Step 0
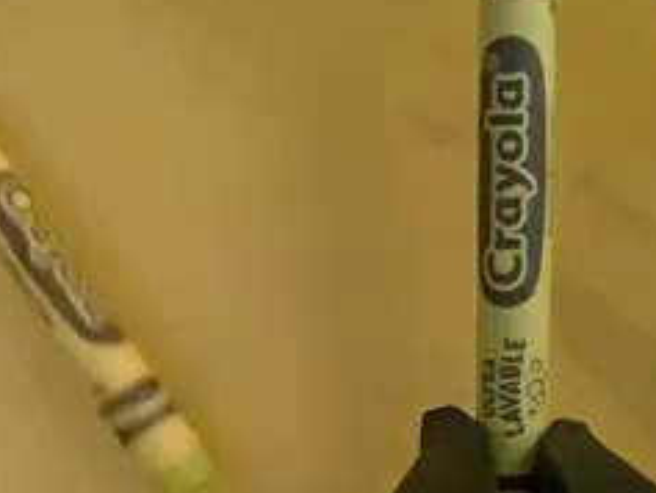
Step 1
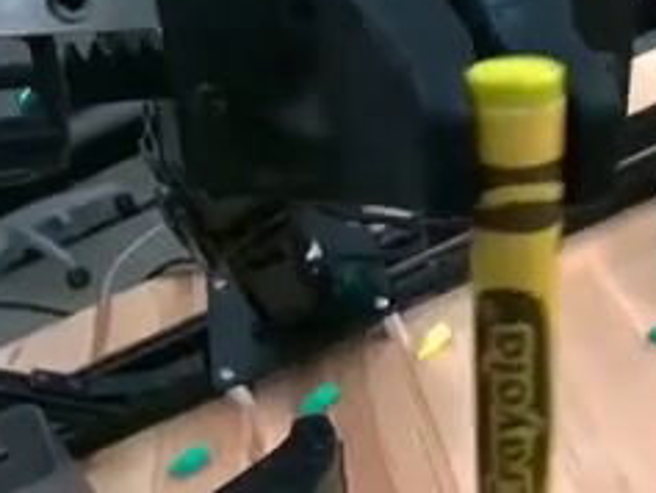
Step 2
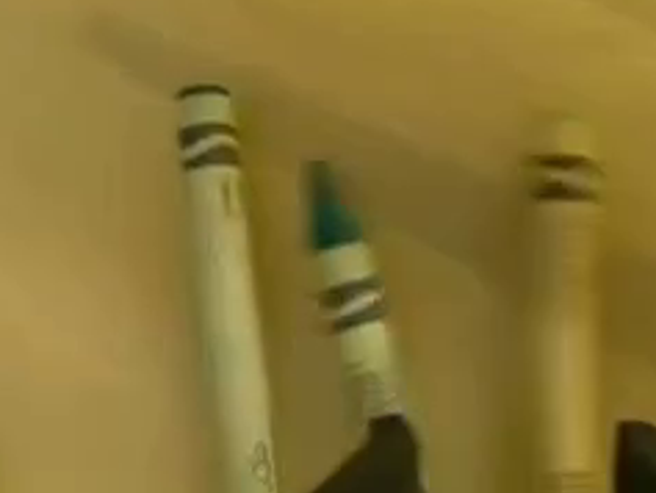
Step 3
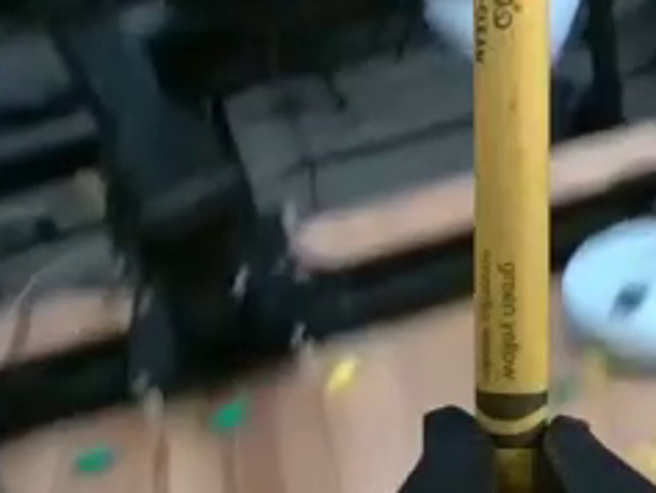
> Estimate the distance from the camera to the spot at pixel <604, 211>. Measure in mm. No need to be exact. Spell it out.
Six hundred fifty-nine millimetres
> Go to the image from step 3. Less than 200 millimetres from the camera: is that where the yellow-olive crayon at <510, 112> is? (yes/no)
Yes
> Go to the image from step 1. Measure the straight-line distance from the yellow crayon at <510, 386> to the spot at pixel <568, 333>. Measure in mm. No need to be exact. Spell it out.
Four hundred twenty-two millimetres
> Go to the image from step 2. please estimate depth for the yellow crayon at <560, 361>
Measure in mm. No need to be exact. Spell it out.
One hundred twenty-nine millimetres
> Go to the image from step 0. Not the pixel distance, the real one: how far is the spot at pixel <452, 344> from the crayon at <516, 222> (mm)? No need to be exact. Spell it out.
Twenty-nine millimetres
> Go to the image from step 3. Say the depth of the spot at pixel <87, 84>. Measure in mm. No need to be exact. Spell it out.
Five hundred sixty-five millimetres
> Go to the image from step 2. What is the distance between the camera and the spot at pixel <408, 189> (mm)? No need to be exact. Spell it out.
One hundred thirty-eight millimetres
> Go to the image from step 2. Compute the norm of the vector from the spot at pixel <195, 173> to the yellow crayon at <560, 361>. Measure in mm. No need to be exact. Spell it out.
Sixty-two millimetres
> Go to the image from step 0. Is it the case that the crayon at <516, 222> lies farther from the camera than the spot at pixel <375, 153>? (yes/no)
No
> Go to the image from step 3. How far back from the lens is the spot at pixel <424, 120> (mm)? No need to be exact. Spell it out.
Three thousand seven millimetres
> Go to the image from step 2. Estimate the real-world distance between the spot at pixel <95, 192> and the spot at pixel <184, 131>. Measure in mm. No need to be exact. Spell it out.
Nineteen millimetres
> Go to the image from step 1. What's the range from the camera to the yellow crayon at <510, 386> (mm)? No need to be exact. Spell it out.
Ninety-two millimetres
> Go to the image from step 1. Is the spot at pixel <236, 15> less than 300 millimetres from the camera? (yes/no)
Yes
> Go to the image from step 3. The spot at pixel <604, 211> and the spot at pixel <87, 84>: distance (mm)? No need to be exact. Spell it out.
Three hundred sixty-nine millimetres
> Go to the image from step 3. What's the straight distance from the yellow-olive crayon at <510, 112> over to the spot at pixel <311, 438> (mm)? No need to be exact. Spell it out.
Four hundred seventy-one millimetres
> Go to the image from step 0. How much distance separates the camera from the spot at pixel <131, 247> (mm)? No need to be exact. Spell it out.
One hundred thirty-two millimetres
